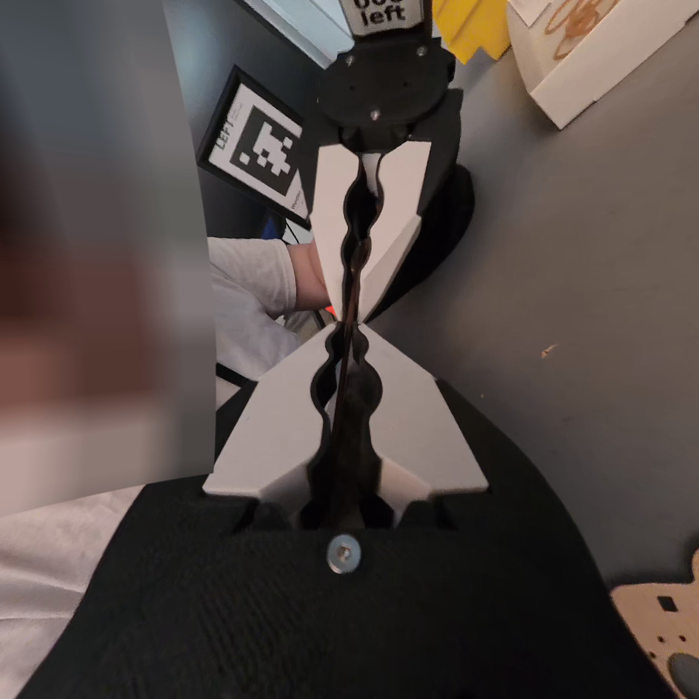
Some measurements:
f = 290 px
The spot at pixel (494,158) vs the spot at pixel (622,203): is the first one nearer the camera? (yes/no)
no
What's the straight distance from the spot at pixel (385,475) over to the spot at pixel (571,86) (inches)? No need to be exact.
10
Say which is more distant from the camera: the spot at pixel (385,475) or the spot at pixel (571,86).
spot at pixel (571,86)
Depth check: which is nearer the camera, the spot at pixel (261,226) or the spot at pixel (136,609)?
spot at pixel (136,609)
